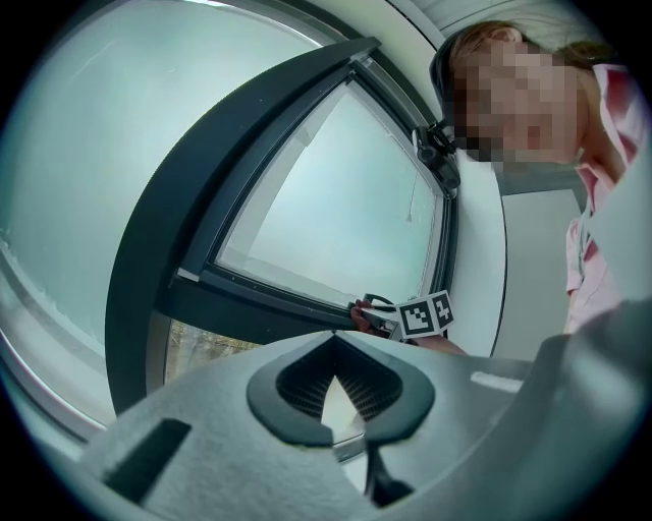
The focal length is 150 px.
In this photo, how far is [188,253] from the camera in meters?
0.173

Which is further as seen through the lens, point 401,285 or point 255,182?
point 401,285

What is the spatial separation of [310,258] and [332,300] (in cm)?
13.0

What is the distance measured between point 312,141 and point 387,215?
0.342m

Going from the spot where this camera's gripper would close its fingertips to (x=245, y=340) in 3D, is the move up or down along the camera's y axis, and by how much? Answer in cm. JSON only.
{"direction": "down", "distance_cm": 9.1}

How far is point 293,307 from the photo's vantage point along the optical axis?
0.262m

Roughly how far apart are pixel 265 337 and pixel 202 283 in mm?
142

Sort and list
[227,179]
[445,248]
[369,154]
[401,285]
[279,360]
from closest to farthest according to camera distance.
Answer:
[279,360]
[227,179]
[369,154]
[401,285]
[445,248]

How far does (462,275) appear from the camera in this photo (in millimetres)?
615

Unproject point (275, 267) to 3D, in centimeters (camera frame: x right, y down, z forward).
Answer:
(-12.0, 2.0, 32.6)

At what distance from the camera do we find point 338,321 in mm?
317

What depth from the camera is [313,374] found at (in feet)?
0.262

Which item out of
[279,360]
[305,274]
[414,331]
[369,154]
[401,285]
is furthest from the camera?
[401,285]

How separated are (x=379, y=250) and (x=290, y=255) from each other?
29.9 cm

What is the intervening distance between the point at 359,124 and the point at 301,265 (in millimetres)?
536

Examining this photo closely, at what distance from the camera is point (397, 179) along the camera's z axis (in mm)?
558

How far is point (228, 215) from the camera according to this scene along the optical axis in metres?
0.212

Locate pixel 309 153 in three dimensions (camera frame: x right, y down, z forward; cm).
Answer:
(-5.5, -27.6, 35.6)

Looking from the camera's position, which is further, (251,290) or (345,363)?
(251,290)

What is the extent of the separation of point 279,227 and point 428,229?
2.406ft

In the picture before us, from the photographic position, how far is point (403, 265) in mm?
587

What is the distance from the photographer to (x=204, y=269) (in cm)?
19.7

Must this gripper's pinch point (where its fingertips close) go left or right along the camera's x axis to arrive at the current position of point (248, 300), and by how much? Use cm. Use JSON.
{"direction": "left", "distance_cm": 14.2}

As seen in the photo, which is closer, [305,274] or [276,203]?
[276,203]

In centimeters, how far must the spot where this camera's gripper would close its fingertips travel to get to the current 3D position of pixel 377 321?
23.4

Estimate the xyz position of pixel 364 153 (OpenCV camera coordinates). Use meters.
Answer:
(0.116, -0.359, 0.460)

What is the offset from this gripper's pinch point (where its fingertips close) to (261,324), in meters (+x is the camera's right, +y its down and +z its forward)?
(-0.129, 0.063, 0.136)
